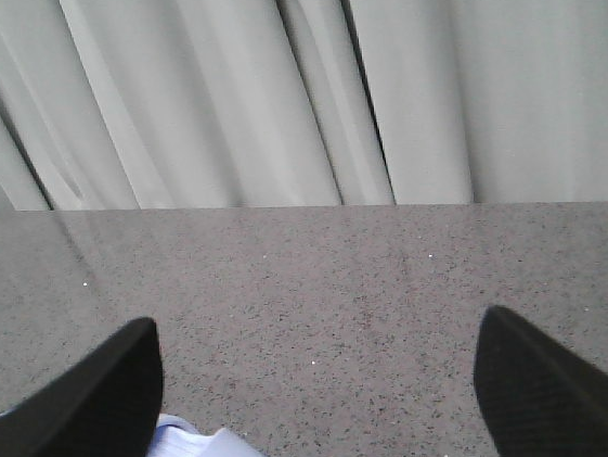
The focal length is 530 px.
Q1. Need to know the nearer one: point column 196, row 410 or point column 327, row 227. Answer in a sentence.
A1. Pretty sure it's point column 196, row 410.

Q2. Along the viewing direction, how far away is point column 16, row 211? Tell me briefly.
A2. Around 102.9 centimeters.

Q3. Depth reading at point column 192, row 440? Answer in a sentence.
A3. The depth is 28.6 centimeters.

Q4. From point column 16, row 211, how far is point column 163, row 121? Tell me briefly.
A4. Looks like 46.3 centimeters.

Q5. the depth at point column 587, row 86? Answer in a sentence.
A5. The depth is 49.5 centimeters.

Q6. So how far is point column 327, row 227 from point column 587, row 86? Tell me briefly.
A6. ~31.6 centimeters

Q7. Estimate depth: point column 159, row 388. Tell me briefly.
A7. Around 11.4 centimeters.

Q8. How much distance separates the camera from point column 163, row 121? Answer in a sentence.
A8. Its depth is about 74.4 centimeters.

